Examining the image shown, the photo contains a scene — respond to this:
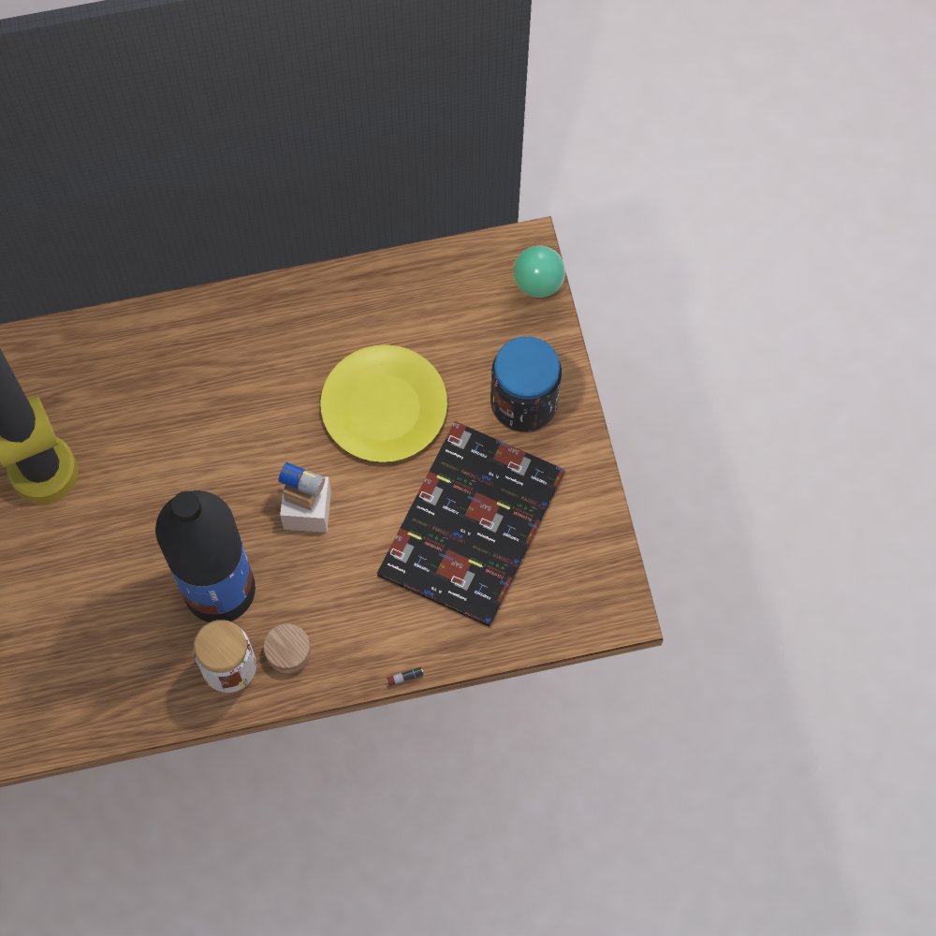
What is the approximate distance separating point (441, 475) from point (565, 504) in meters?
0.159

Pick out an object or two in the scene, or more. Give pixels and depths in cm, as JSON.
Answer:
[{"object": "plate", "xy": [384, 402], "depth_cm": 244.0}, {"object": "jar", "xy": [525, 384], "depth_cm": 232.7}]

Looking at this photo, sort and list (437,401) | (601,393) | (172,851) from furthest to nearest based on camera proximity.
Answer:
(601,393) > (172,851) > (437,401)

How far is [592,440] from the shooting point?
242.7 centimetres

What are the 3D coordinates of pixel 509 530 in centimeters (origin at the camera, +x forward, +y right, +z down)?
(237.5, 5.1, 7.7)

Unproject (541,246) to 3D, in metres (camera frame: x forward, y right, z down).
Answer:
(2.461, 0.094, -0.283)

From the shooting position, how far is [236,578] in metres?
2.230

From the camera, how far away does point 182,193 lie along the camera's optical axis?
265.4cm

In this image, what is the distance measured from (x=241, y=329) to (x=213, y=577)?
0.428m

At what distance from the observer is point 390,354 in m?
2.450

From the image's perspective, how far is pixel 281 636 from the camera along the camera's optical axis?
7.581 ft

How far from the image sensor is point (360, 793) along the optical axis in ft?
10.164

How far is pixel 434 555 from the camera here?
2363mm

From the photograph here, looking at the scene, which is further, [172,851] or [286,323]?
[172,851]

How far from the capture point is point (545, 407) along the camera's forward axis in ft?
7.768

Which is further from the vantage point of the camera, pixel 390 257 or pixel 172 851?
pixel 172 851

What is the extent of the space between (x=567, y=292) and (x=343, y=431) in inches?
13.71

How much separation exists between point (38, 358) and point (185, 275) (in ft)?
1.506
